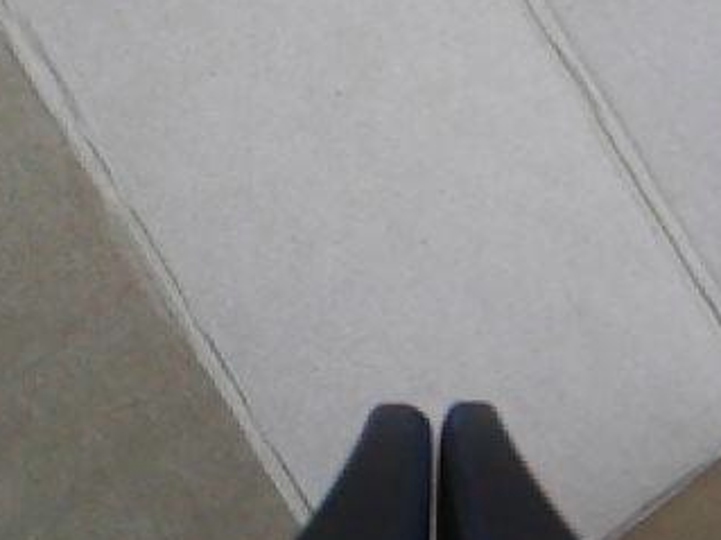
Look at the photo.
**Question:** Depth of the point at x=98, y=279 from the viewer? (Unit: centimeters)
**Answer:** about 23.1 cm

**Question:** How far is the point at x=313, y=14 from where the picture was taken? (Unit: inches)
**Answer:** about 9.3 in

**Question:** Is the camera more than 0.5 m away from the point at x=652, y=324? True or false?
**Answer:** false

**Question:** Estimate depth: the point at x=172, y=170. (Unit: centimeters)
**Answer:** about 23.2 cm

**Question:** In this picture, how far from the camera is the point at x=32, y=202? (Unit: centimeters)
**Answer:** about 23.0 cm

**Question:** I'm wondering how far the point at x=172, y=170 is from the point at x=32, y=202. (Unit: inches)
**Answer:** about 1.1 in

